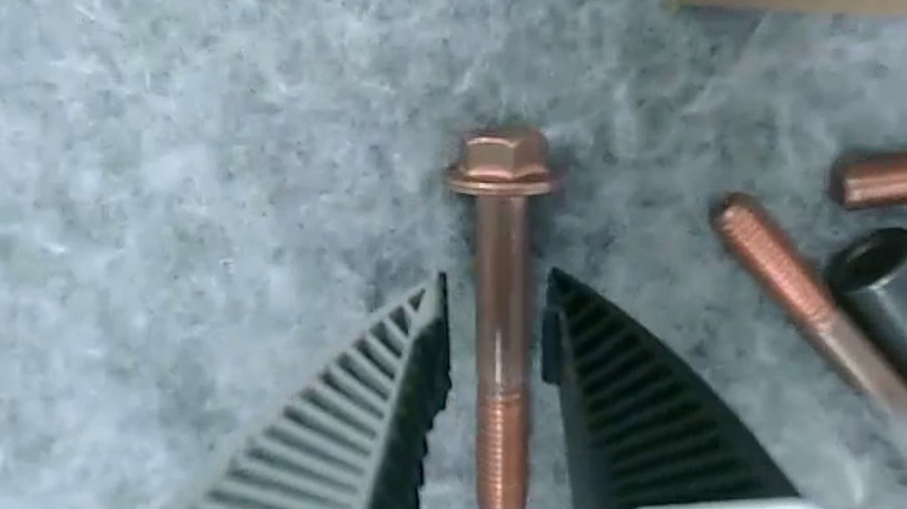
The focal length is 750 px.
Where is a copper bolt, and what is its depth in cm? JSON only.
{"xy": [501, 170], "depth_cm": 12.1}
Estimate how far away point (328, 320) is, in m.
0.14
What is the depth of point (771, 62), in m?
0.14
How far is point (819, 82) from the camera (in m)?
0.14
